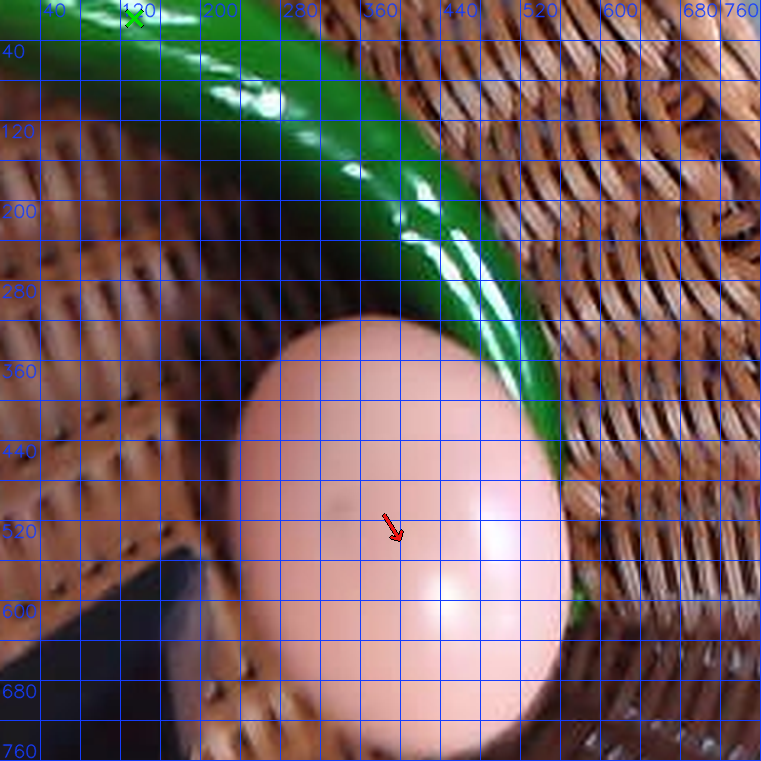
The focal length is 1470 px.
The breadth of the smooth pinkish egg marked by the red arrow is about 1.7 in.
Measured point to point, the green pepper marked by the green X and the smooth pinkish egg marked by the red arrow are 3.0 in apart.
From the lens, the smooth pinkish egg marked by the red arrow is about 7.3 in away.
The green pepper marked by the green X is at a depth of 7.5 in.
